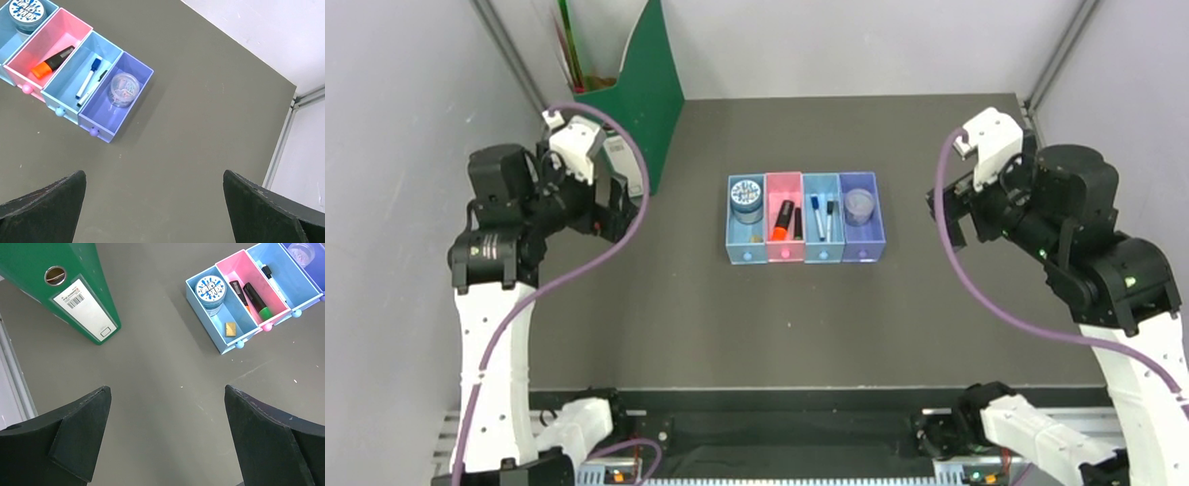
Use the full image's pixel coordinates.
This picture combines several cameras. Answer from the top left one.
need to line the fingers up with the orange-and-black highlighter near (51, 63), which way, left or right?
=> left
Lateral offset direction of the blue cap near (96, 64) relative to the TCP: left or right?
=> left
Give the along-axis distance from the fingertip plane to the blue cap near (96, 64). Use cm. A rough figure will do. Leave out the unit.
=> 38
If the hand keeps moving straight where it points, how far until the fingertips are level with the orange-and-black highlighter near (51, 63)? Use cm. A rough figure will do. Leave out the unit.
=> 35
